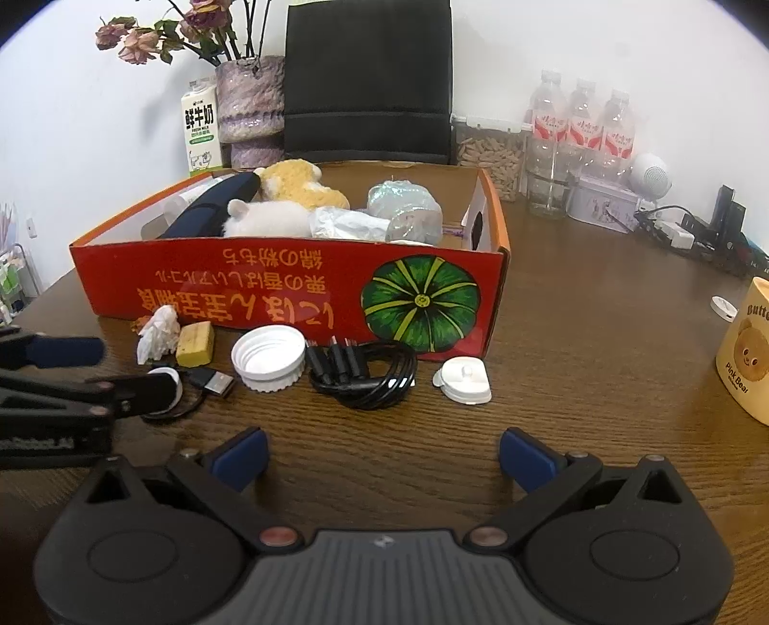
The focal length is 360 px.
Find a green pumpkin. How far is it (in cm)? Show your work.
Pixel: (423, 300)
Opposite edges: (369, 282), (475, 323)
Apparent size = sqrt((475 - 369)^2 + (323 - 282)^2) = 114 px
Physical size: about 5.6 cm
Distance = focal length * physical size / apparent size = 360 * 5.6 / 114 = 17.7 cm
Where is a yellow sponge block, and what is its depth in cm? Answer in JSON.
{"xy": [196, 339], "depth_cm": 19.7}
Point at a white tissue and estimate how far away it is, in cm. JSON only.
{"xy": [158, 335], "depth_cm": 18.5}
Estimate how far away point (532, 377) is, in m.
0.19
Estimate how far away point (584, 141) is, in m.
0.43
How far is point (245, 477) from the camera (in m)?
0.11
